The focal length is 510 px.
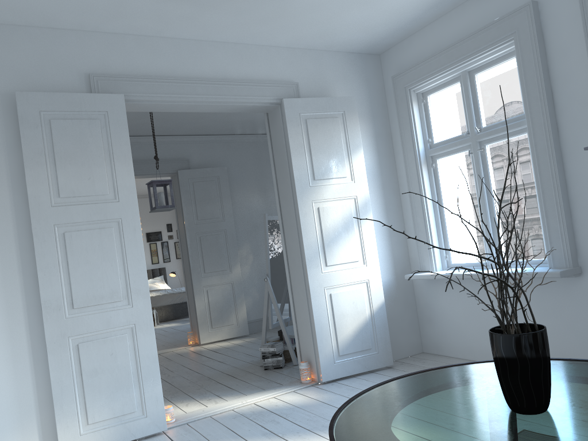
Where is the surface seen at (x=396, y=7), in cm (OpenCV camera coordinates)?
(77, -167, 383)

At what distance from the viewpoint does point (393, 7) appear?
3819 millimetres

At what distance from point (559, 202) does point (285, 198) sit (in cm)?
205

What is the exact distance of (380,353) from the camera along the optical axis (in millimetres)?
4296

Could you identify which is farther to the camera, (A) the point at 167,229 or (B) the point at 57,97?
(A) the point at 167,229

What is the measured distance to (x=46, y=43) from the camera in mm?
3387

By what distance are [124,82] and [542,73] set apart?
9.30ft

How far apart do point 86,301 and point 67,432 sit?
81 centimetres

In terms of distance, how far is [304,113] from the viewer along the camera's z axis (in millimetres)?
4223

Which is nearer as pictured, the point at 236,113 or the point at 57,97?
the point at 57,97

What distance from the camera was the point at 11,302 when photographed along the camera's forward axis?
3151mm

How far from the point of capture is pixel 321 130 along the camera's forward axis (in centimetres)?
427

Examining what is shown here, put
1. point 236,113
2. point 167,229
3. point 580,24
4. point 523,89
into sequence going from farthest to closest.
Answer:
point 167,229 → point 236,113 → point 523,89 → point 580,24

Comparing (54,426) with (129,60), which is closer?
(54,426)

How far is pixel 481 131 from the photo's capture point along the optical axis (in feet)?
13.0

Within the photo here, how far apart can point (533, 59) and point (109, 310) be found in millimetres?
3269

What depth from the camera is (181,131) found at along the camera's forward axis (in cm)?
664

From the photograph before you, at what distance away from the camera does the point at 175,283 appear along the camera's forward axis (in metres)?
12.3

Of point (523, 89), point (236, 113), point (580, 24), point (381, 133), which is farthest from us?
point (236, 113)

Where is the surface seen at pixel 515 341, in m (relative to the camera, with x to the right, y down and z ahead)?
(0.71, 0.36, 1.62)

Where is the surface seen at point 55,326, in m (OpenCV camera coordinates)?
(-1.49, 0.61, 3.19)

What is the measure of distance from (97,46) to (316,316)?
8.47ft

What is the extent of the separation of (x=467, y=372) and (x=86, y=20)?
3.15 metres
